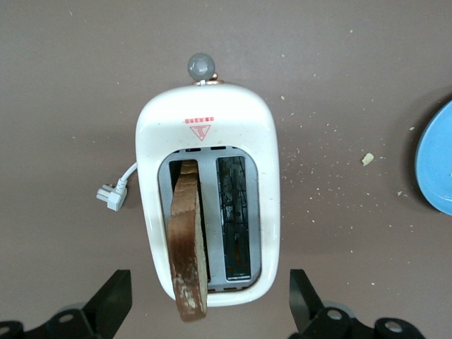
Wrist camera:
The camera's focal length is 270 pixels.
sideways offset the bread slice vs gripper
Around 1.9 cm to the left.
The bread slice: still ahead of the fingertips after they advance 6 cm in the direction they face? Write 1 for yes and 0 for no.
0
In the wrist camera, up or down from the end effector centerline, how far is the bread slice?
Target offset 1.1 cm up.
